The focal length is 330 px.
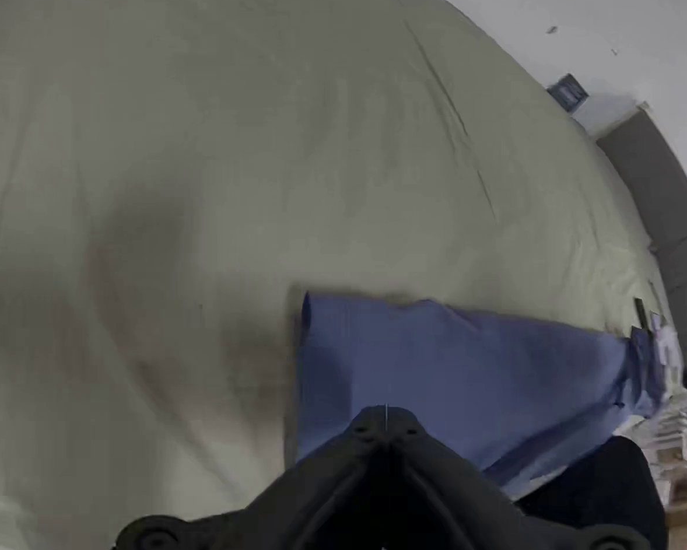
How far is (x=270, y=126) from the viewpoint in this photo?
202 mm

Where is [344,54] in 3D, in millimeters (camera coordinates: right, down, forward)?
(-6, -216, 279)

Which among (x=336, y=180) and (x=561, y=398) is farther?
(x=561, y=398)

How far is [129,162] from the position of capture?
145mm

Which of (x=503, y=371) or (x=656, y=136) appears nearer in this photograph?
(x=503, y=371)

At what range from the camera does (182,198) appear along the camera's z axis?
15.6cm

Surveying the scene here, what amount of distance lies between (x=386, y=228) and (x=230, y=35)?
204 mm

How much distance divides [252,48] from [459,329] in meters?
0.27

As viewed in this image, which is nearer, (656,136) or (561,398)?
(561,398)

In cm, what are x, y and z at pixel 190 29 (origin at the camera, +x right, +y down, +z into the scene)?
(-12.6, -18.7, 19.4)

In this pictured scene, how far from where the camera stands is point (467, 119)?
36.5 centimetres

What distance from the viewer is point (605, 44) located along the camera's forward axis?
0.78m

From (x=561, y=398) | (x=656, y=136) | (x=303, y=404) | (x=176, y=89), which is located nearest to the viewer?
(x=303, y=404)

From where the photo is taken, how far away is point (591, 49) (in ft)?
2.69

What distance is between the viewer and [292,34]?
252mm

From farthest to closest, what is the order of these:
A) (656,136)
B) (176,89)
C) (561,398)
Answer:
1. (656,136)
2. (561,398)
3. (176,89)

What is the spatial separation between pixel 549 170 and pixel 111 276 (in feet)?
2.02

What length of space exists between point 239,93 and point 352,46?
16.9 centimetres

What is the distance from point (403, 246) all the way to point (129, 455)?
0.20 metres

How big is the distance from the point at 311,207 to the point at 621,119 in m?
1.63

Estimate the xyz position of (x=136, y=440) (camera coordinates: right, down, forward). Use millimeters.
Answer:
(-86, 66, 108)

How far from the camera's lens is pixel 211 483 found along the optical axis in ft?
0.39

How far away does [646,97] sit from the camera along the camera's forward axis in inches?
35.87
